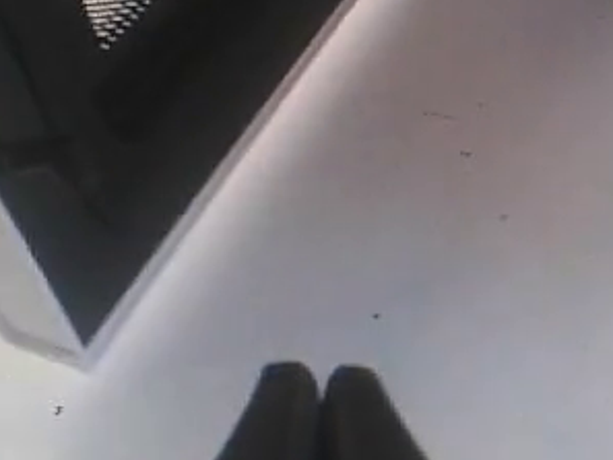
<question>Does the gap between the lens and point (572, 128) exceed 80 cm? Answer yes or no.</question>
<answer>no</answer>
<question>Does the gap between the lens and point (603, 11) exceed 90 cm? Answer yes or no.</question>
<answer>no</answer>
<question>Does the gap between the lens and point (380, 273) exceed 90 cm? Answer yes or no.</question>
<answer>no</answer>
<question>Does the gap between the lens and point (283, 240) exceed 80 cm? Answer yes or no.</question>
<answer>no</answer>
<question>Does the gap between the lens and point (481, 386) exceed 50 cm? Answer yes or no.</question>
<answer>no</answer>
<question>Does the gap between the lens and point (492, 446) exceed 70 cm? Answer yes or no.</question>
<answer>no</answer>
